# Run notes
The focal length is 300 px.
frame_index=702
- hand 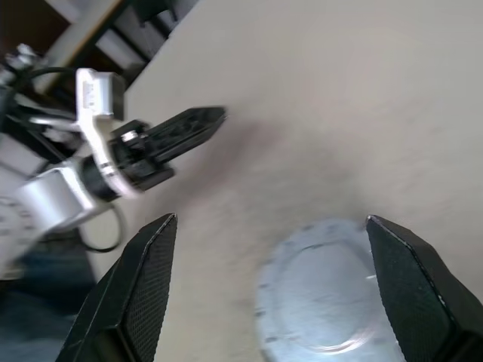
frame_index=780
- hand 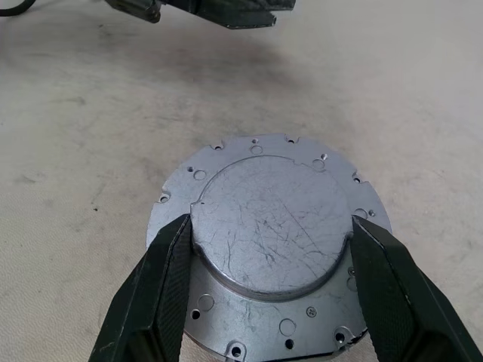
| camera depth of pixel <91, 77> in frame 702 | 10.2 in |
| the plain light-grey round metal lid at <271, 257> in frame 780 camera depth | 3.7 in |
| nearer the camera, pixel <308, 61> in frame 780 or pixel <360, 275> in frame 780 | pixel <360, 275> in frame 780 |
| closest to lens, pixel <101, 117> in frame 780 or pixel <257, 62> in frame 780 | pixel <101, 117> in frame 780 |
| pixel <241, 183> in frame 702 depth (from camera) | 11.4 in |
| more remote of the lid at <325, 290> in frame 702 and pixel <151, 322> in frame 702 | the lid at <325, 290> in frame 702 |
